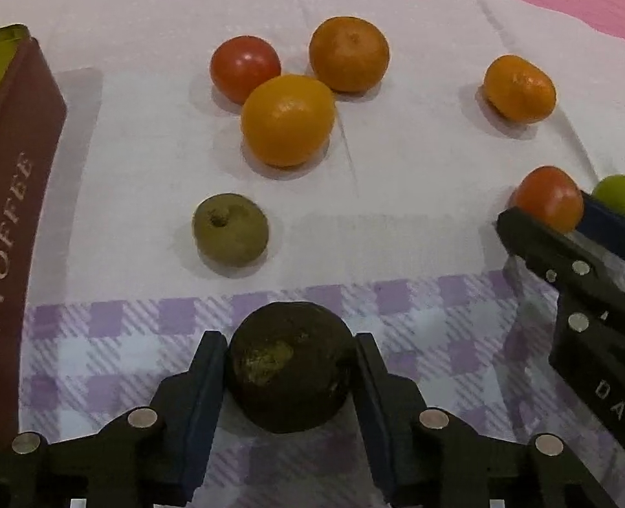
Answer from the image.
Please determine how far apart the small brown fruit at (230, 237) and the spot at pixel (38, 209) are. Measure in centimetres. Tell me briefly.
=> I'd say 8.7 centimeters.
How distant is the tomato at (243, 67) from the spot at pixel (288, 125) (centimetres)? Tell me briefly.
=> That's roughly 3.8 centimeters.
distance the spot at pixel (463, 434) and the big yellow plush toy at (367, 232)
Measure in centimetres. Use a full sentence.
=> There isn't a big yellow plush toy in this view.
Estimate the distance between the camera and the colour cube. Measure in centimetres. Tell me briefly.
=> I can't find the colour cube in this picture.
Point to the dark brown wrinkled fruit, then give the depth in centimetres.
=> (289, 367), 10.5 centimeters
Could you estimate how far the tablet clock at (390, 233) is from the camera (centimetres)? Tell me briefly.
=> The camera can't see the tablet clock from here.
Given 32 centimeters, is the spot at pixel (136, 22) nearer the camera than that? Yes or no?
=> yes
